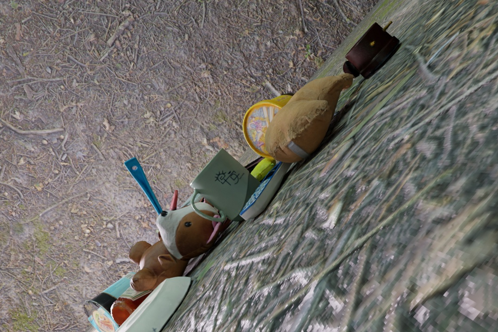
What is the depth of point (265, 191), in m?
0.648
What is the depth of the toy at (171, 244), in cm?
78.1
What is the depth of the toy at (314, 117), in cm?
68.7
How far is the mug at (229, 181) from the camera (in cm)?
71.7
